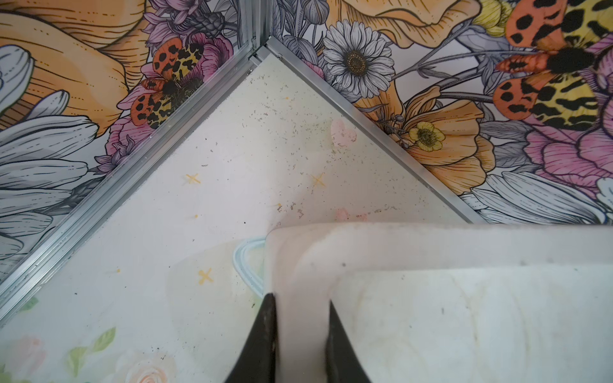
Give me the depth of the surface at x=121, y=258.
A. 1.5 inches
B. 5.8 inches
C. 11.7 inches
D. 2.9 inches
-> C. 11.7 inches
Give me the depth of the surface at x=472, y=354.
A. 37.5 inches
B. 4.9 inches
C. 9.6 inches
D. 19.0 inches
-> B. 4.9 inches
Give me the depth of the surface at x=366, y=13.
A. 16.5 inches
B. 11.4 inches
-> B. 11.4 inches
